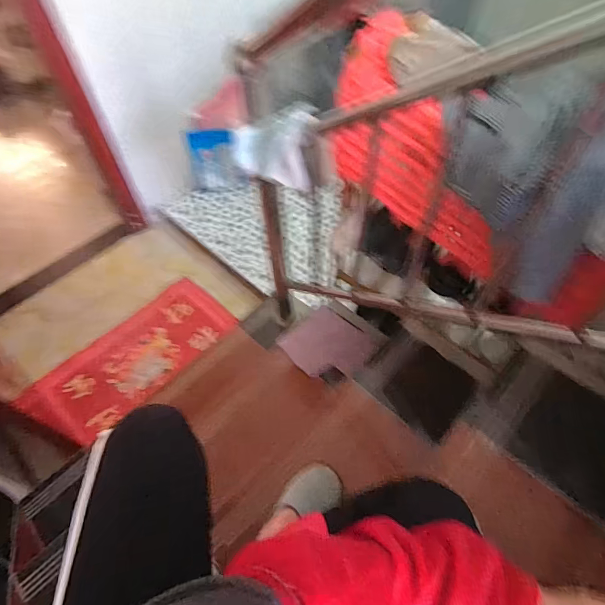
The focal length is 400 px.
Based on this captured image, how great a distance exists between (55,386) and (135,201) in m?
0.897

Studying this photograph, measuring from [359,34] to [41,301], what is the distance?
1651 mm

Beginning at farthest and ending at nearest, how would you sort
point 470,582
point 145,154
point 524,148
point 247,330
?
point 145,154 > point 247,330 > point 524,148 > point 470,582

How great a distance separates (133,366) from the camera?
5.143 ft

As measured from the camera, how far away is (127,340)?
1.645 m

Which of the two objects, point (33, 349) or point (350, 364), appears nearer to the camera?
point (350, 364)

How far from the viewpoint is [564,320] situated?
2.379 ft

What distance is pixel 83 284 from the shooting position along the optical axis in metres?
1.805

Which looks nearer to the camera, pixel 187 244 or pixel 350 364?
pixel 350 364

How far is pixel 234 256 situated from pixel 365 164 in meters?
1.083

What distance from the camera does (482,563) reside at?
34.6cm

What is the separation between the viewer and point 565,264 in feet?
2.152

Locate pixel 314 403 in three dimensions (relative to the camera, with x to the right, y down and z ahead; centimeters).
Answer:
(3.3, 27.0, 106.0)

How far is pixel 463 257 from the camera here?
791 mm

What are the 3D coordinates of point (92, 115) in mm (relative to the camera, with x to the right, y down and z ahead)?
(-849, -756, 1605)

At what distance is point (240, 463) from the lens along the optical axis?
0.931 meters

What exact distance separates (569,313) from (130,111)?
1.785 m

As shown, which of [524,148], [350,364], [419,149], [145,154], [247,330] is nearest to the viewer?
[524,148]

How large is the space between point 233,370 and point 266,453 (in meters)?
0.309

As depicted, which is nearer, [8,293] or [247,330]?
[247,330]

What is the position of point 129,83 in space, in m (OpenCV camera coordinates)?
(-0.721, -0.914, 1.658)

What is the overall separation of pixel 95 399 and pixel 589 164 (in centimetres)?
159.6

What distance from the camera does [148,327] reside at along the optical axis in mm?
1687
